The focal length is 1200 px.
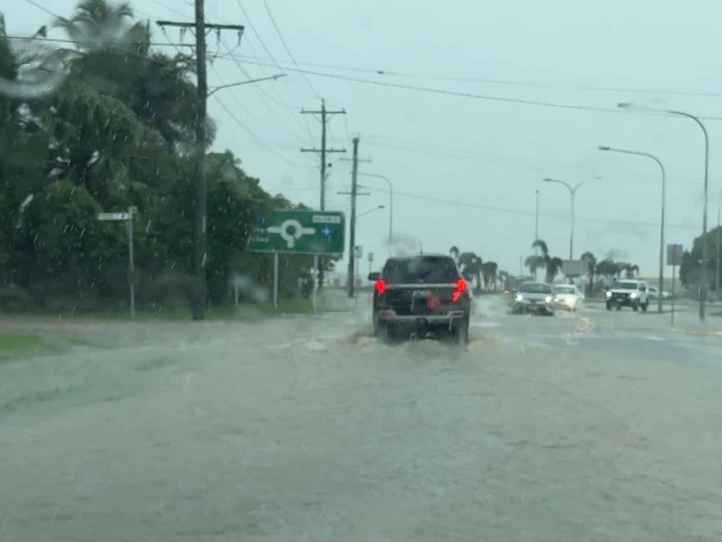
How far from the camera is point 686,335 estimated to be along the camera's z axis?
32.4 meters

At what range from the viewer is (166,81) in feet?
176

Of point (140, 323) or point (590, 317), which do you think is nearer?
point (140, 323)

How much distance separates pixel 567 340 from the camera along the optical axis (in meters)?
28.2

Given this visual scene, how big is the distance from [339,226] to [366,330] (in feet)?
56.5

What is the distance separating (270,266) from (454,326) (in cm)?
3171

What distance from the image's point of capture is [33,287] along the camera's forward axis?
4186 cm

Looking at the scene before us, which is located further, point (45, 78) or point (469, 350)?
point (45, 78)

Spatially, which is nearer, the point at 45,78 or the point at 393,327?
the point at 393,327

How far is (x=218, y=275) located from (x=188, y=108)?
10.4 metres

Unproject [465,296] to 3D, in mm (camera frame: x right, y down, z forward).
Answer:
(2150, 528, 24673)

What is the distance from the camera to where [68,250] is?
136 feet

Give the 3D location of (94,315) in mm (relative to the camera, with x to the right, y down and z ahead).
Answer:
(-8654, 1456, 39017)

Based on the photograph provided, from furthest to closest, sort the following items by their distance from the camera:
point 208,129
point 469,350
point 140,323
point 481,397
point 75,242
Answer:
point 208,129 → point 75,242 → point 140,323 → point 469,350 → point 481,397

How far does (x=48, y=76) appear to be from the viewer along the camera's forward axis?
43.4 meters

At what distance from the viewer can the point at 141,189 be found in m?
43.6

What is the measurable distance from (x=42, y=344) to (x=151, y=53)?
32218mm

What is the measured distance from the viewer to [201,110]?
36008mm

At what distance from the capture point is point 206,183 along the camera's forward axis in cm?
4013

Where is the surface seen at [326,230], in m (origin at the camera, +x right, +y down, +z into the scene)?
(-1.35, -1.56, 46.32)

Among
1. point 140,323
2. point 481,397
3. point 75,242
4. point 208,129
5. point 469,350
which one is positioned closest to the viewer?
point 481,397

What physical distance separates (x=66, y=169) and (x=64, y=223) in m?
3.35

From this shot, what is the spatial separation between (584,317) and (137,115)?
70.3 ft
